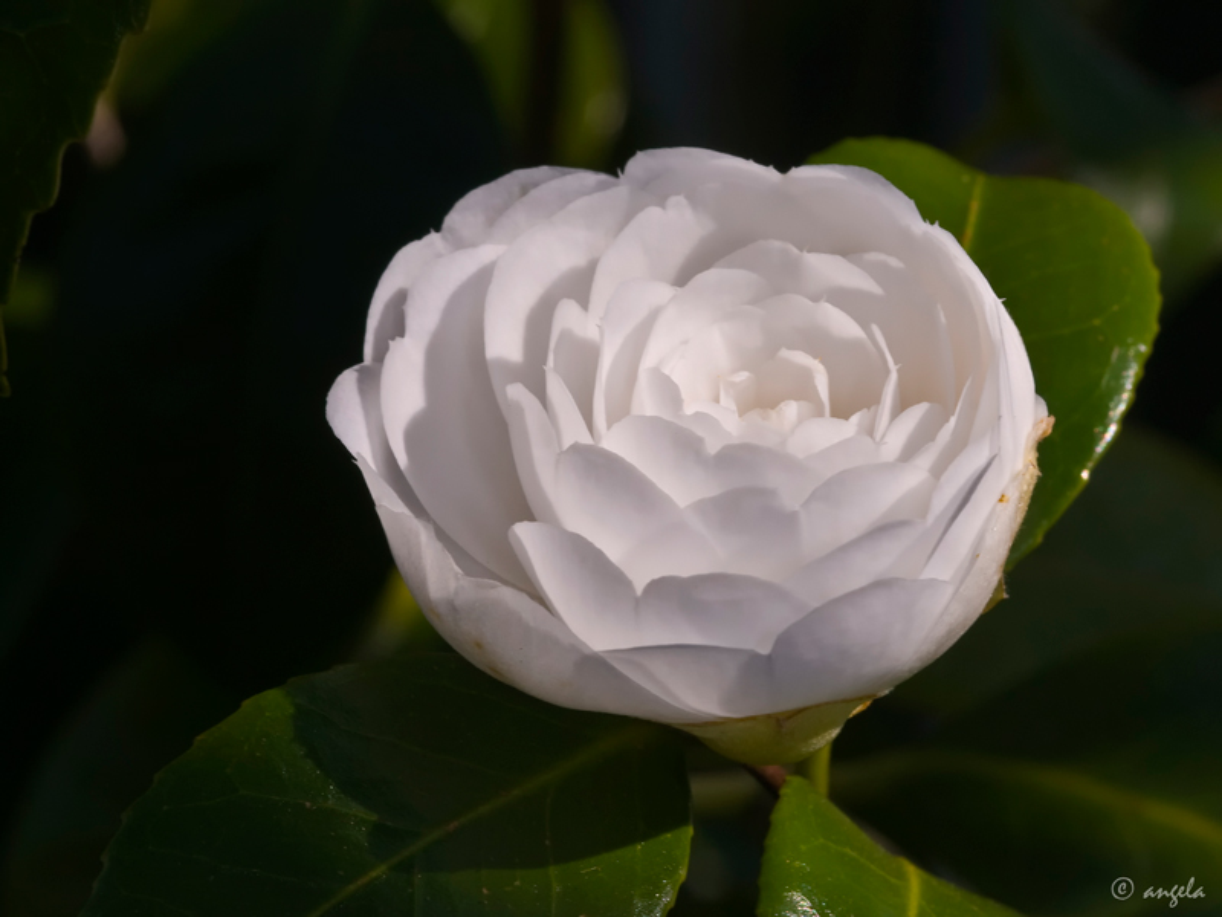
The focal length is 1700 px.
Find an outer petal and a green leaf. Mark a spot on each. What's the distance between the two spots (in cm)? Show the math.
Outer petal: pixel (507, 625), depth ~ 16.0 cm
Green leaf: pixel (1044, 294), depth ~ 22.0 cm
Difference across the image ~ 7.5 cm
Depth difference = 22.0 - 16.0 = 6.0 cm
Distance = sqrt(difference across the image**2 + depth difference**2) = sqrt(7.5**2 + 6.0**2) = 9.6 cm
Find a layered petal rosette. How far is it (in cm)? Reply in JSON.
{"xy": [694, 437], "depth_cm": 16.1}
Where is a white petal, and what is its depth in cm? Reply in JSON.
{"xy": [798, 656], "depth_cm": 15.7}
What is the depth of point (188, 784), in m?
0.182
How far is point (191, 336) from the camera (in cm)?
29.1
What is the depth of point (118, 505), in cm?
28.7
